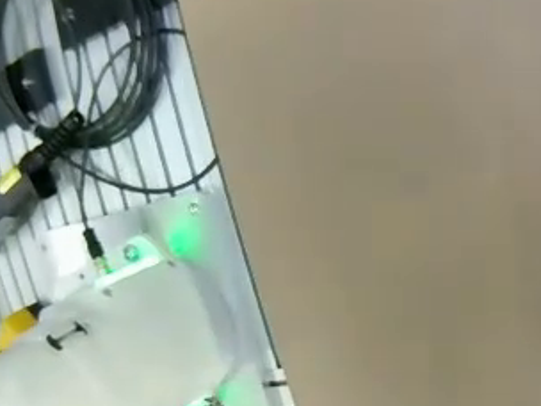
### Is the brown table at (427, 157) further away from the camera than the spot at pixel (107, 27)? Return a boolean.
False

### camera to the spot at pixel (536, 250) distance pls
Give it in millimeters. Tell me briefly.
The spot at pixel (536, 250) sits about 321 millimeters away.

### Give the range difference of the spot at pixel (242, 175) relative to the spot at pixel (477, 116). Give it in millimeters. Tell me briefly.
by 73 millimeters

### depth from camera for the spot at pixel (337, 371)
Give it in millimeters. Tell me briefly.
About 393 millimeters.

